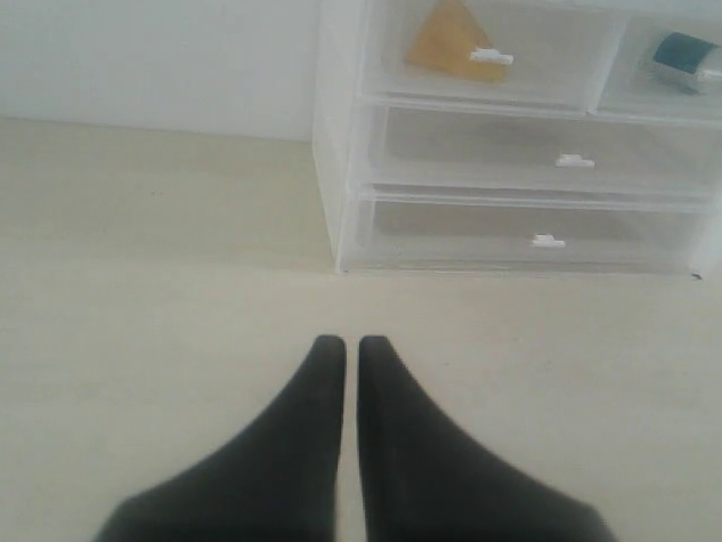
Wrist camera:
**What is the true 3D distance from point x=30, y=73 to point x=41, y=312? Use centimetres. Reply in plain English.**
Roughly 33.7 cm in a straight line.

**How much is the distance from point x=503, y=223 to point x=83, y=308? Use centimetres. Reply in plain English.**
It comes to 33.3 cm.

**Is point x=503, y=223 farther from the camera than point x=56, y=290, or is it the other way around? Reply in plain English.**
Point x=503, y=223, it's more distant.

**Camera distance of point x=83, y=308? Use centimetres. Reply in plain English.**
It's roughly 39.7 cm from the lens.

